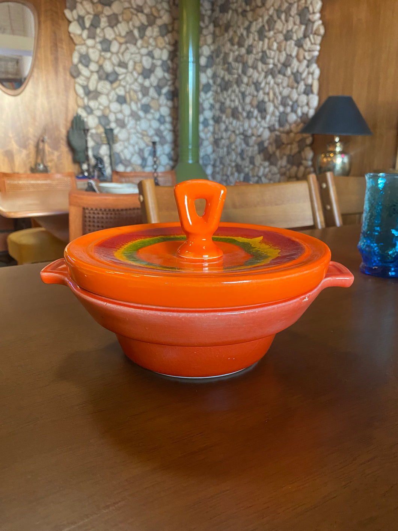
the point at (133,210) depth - 2.0m
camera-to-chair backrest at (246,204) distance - 1.6m
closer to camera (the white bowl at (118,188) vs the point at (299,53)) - The white bowl at (118,188)
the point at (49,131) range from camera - 3.6m
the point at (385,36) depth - 2.7m
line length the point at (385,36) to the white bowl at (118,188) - 1.4m
